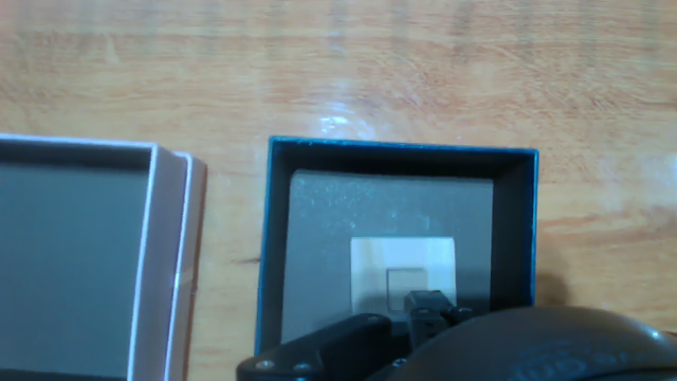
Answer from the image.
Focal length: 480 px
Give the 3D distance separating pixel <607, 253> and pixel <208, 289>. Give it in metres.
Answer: 0.277m
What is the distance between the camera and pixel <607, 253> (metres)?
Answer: 0.332m
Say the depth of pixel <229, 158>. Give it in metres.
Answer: 0.339m
